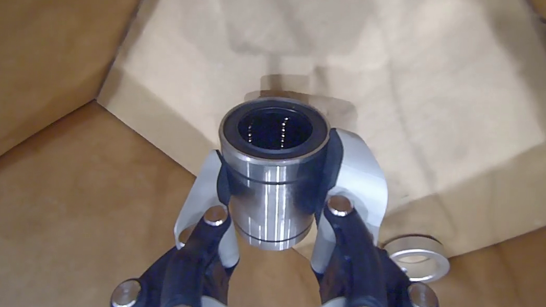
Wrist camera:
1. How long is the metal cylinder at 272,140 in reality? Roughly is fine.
7 cm.
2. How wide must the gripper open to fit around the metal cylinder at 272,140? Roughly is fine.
4 cm.
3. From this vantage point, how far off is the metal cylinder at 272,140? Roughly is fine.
12 cm.
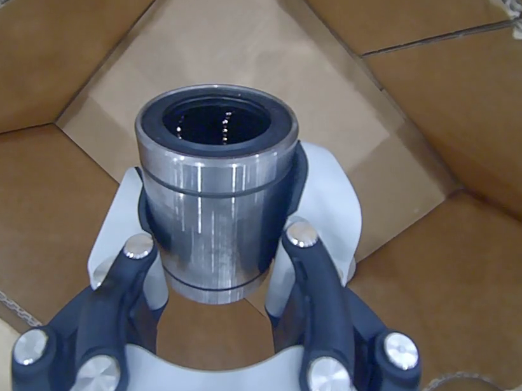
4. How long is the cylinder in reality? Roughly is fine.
8 cm.
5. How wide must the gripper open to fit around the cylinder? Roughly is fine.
5 cm.
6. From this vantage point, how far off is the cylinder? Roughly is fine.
8 cm.
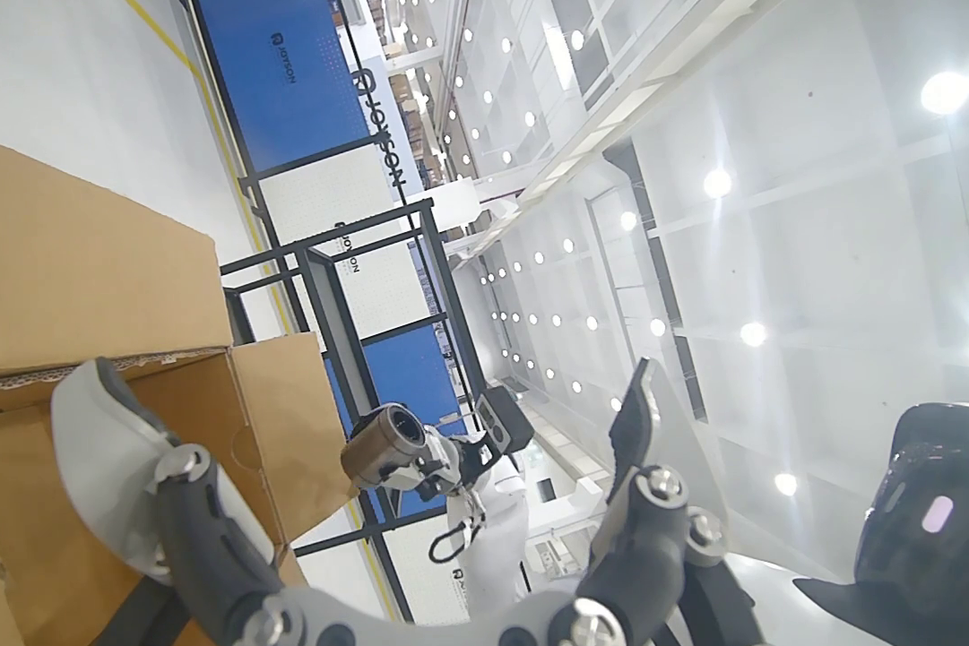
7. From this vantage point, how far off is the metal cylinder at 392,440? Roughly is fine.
40 cm.
